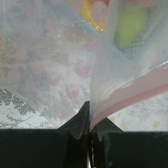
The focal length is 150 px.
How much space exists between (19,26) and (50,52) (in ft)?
0.25

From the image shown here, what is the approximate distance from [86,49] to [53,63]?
3.15 inches

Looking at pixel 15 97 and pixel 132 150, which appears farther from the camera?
pixel 15 97

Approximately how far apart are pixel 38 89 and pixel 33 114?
0.06 metres

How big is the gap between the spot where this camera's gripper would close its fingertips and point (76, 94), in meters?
0.20

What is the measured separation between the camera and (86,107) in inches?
4.82

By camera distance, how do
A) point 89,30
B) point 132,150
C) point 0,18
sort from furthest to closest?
point 89,30, point 0,18, point 132,150

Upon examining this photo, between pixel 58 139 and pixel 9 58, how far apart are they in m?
0.32

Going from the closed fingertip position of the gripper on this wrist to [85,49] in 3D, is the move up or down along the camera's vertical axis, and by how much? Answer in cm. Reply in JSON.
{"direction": "up", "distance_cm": 9.8}

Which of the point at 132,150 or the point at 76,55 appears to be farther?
the point at 76,55

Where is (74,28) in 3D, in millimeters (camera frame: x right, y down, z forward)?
(-20, -119, 327)

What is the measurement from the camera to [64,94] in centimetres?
34.2

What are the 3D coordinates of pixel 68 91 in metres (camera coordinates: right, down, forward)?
(-0.035, 0.017, 0.343)

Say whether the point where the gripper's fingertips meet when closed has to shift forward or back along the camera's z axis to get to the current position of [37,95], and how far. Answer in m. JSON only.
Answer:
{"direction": "forward", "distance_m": 0.181}

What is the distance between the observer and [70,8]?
32.0 centimetres

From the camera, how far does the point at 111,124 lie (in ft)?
0.29

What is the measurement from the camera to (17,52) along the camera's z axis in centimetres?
31.1

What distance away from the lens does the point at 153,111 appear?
0.40 m

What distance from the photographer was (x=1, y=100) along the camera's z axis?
316 mm

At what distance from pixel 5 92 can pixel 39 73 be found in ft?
0.25

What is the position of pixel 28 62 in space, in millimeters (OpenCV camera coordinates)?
(-115, -44, 317)

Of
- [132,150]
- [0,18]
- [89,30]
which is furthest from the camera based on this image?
[89,30]

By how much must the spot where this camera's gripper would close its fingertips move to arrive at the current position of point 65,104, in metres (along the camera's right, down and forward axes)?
(-0.048, 0.026, 0.197)

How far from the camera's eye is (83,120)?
0.09 m

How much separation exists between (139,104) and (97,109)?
30.6cm

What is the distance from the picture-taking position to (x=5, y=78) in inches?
12.30
